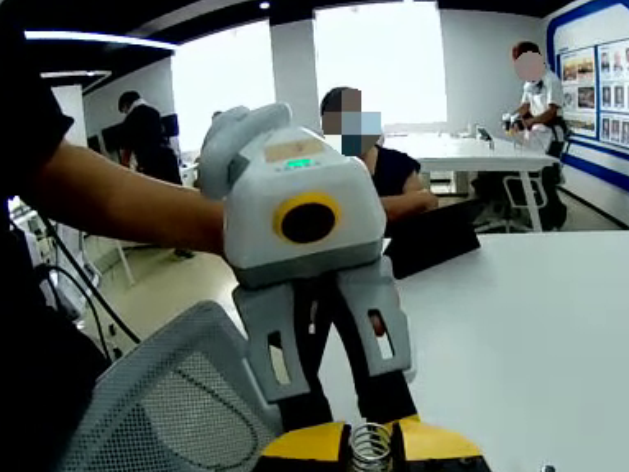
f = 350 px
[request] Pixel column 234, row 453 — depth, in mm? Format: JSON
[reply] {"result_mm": 274}
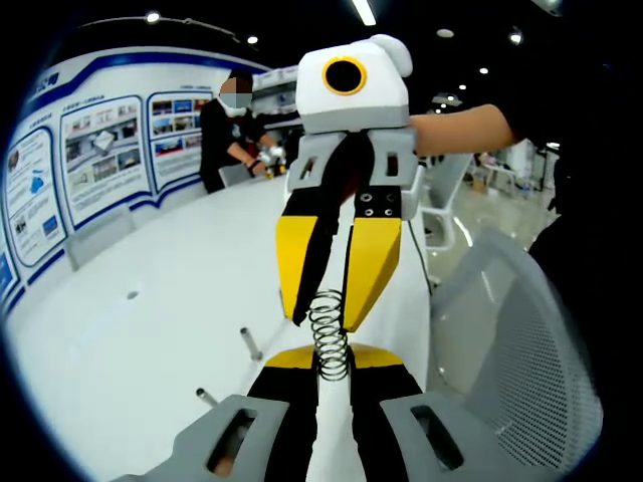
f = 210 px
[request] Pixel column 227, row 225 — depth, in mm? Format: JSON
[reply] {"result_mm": 673}
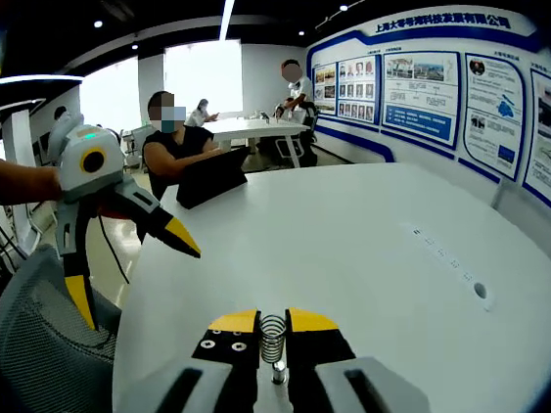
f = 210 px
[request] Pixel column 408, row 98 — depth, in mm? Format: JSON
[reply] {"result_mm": 1823}
